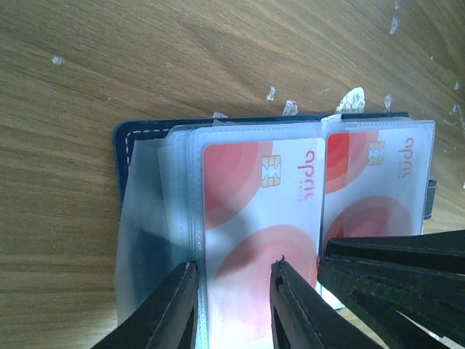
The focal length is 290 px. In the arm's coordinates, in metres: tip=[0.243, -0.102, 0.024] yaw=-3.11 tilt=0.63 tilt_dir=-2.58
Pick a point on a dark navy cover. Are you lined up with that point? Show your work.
Dark navy cover: pixel (145, 131)
Where the gripper would land if lowered vertically: (230, 277)
Error right in the image ≈ -0.022 m
Error up in the image ≈ 0.050 m
Image right, in the arm's axes = (cos(yaw), sin(yaw)) = (cos(-3.11), sin(-3.11)) = (-1.000, -0.032)
Image up, in the arm's axes = (-sin(yaw), cos(yaw)) = (0.032, -1.000)
Move = error right * image right + error up * image up = -0.022 * (-1.000, -0.032) + 0.050 * (0.032, -1.000) = (0.024, -0.049) m
New position = tip + move = (0.243, -0.102) + (0.024, -0.049) = (0.267, -0.151) m
Distance to move = sqrt(0.024^2 + (-0.049)^2) = 0.055 m
Lined up (within 0.02 m)? 0.055 >= 0.02, so no
